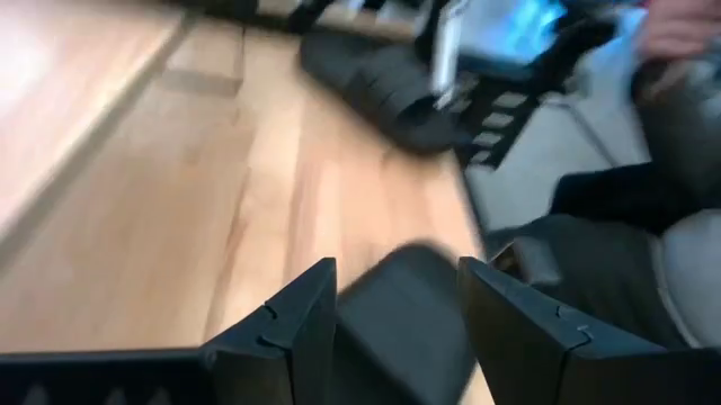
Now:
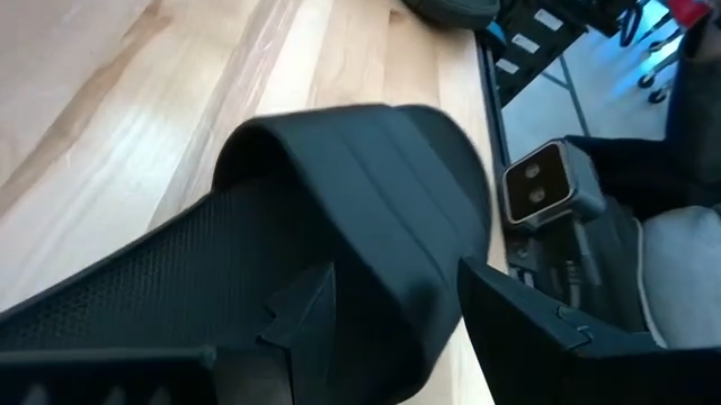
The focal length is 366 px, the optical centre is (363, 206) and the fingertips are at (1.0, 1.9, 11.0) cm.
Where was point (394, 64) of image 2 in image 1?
[393, 206]
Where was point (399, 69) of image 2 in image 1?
[396, 208]
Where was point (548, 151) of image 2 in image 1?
[508, 251]
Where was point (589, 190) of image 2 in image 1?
[542, 273]
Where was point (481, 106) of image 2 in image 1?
[461, 214]
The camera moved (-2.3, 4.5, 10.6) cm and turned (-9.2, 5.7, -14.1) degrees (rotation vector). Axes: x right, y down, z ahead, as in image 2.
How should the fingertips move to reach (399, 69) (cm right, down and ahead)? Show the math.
In image 1: (396, 208)
Lens distortion: small
Without the rotation = (396, 208) rotated by (9.2, -5.7, 14.1) degrees = (366, 153)
Parallax in y = 153 - 69 = 84 px
Pixels from centre = 153 - 206 = -53 px
Depth = (focal length * move down - pixels from centre * move ahead) / parallax = (366 * 4.5 - (-53) * 10.6) / 84 = (1647 - (-561.8)) / 84 = 2208.8 / 84 = 26.3 cm
Right of the camera = (x - centre x) * depth / focal length = (399 - 363) * 26.3 / 366 = 2.6 cm
Down from the camera = (y - centre y) * depth / focal length = (69 - 206) * 26.3 / 366 = -9.8 cm
From the fingertips = (right, down, depth) - fingertips = (2.6, -9.8, 26.3) - (1.0, 1.9, 11.0) = (1.6, -11.7, 15.3) cm
Would closing now pinch that exact spot? no
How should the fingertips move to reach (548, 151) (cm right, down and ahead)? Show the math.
In image 1: (508, 251)
Lens distortion: small
Without the rotation = (508, 251) rotated by (9.2, -5.7, 14.1) degrees = (459, 220)
Parallax in x = 459 - 548 = -89 px
Pixels from centre = 459 - 363 = 96 px
Depth = (focal length * move right - pixels from centre * move ahead) / parallax = (366 * (-2.3) - 96 * 10.6) / (-89) = (-841.8 - 1017.6) / (-89) = -1859.4 / (-89) = 20.9 cm
Right of the camera = (x - centre x) * depth / focal length = (548 - 363) * 20.9 / 366 = 10.6 cm
Down from the camera = (y - centre y) * depth / focal length = (151 - 206) * 20.9 / 366 = -3.1 cm
From the fingertips = (right, down, depth) - fingertips = (10.6, -3.1, 20.9) - (1.0, 1.9, 11.0) = (9.6, -5.0, 9.9) cm
Would closing now pinch that exact spot? no
